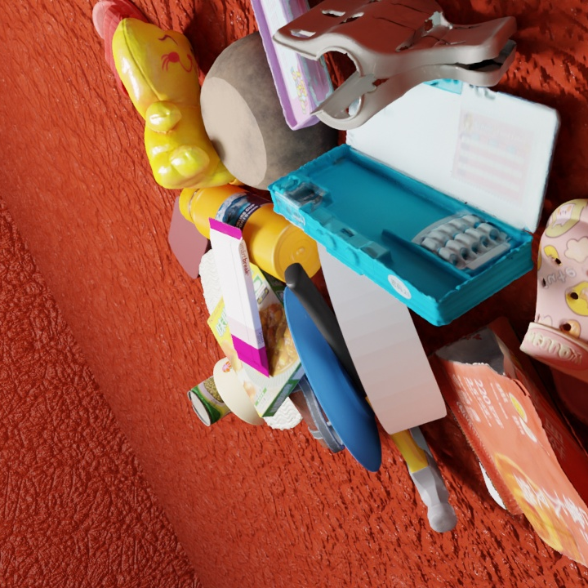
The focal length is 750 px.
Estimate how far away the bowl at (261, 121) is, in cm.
76.1
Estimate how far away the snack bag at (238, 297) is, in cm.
89.1
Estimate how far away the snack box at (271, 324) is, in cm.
94.8
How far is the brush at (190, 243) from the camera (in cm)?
110.8
